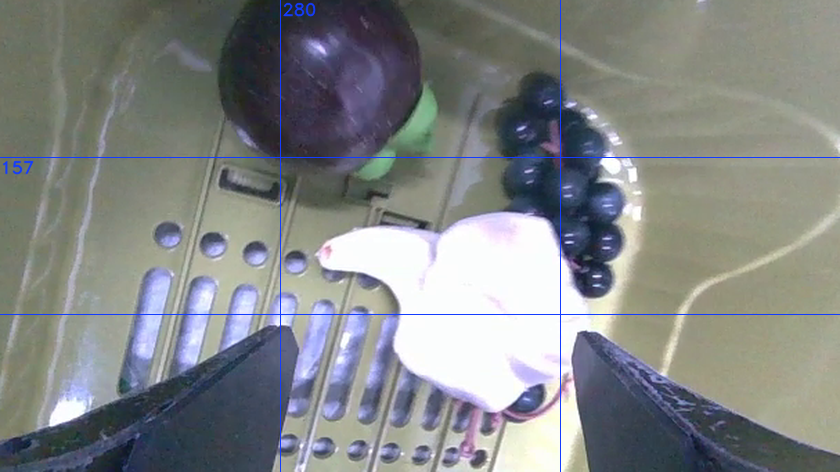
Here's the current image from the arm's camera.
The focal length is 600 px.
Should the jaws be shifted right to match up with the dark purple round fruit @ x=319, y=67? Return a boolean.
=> false
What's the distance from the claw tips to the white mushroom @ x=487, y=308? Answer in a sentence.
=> Distance is 2.9 inches.
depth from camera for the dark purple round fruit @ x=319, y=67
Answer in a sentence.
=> The dark purple round fruit @ x=319, y=67 sits about 7.2 inches away.
